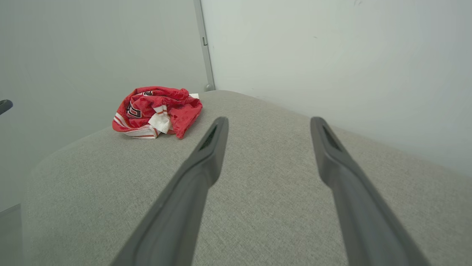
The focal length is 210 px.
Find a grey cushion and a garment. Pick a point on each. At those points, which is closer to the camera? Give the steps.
Grey cushion: pixel (270, 224), depth ~ 25.2 cm
Garment: pixel (159, 109), depth ~ 40.8 cm
Depths: 25.2 < 40.8
Answer: grey cushion
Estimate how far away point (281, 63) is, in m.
0.725
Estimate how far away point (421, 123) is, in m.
0.497
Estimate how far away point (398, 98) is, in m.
0.513
